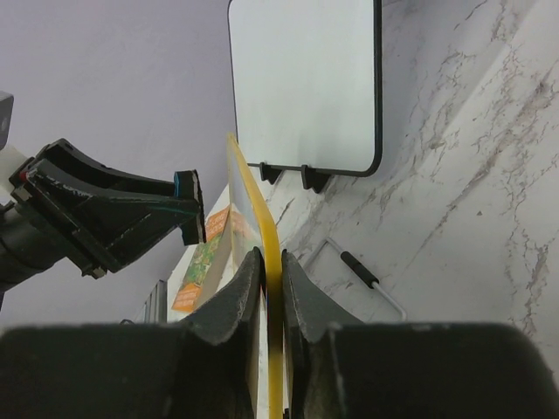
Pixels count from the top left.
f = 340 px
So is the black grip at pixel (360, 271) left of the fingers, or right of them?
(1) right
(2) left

(1) right

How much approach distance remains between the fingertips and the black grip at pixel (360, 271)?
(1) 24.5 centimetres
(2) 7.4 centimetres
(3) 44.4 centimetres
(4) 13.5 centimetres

(2) 7.4 centimetres

